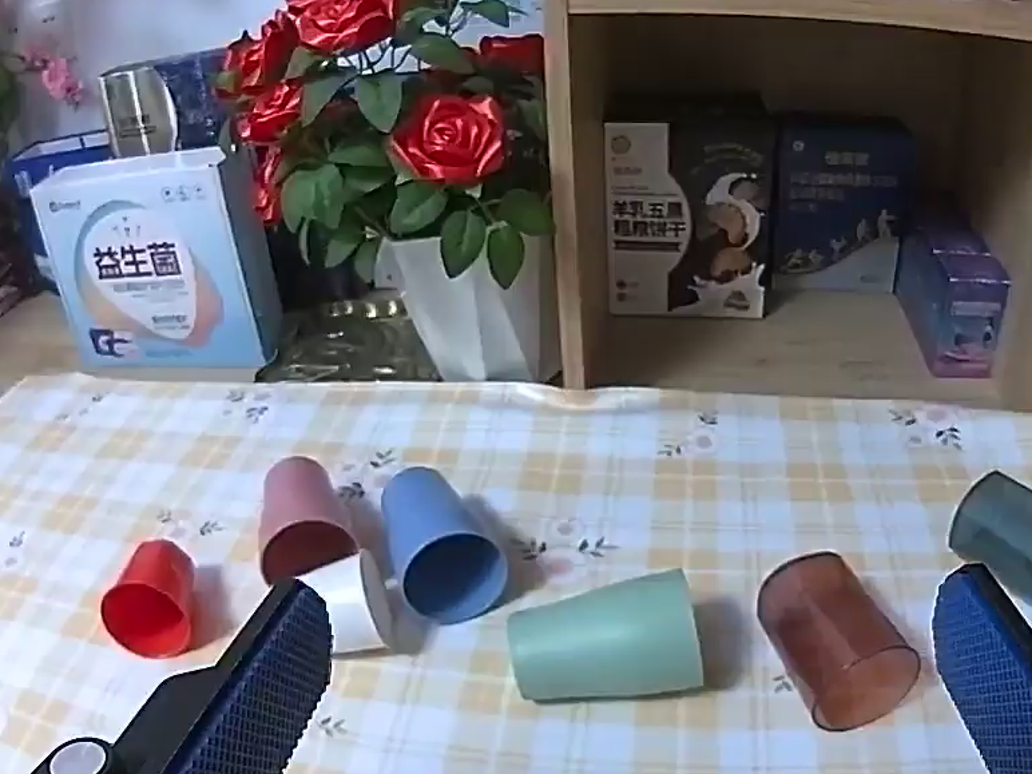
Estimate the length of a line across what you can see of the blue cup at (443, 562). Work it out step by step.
Real size ≈ 10.9 cm
Edges: (385, 489), (483, 613)
Size in the image = √((483 − 385)² + (613 − 489)²) = 158 px
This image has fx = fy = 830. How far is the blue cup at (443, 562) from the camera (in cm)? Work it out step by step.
Depth = focal length × real size ÷ size in the image = 830 × 10.9 ÷ 158 = 57.3 cm
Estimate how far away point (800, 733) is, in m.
0.443
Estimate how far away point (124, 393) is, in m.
0.764
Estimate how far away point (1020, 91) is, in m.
0.695
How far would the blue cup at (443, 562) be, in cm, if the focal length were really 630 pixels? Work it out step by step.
Depth = focal length × real size ÷ size in the image = 630 × 10.9 ÷ 158 = 43.5 cm
